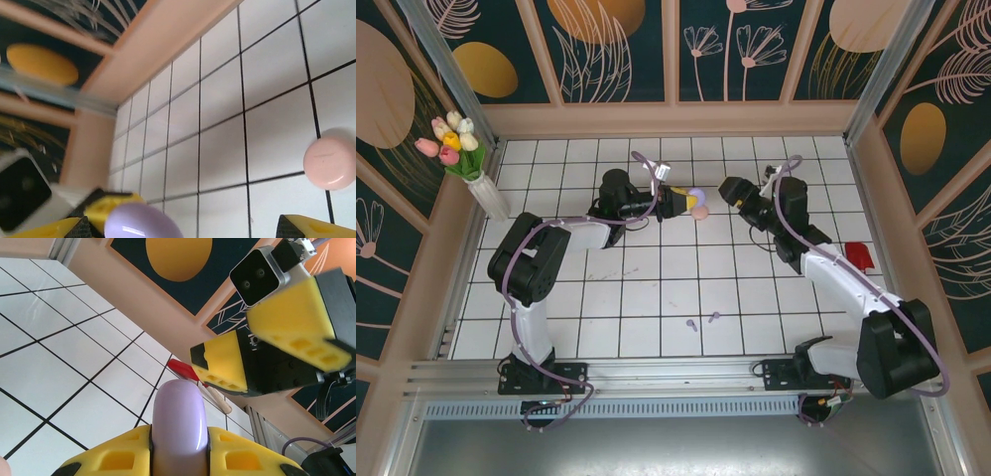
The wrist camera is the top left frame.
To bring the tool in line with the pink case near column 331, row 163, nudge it right.
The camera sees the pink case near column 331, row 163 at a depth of 25.0 cm.
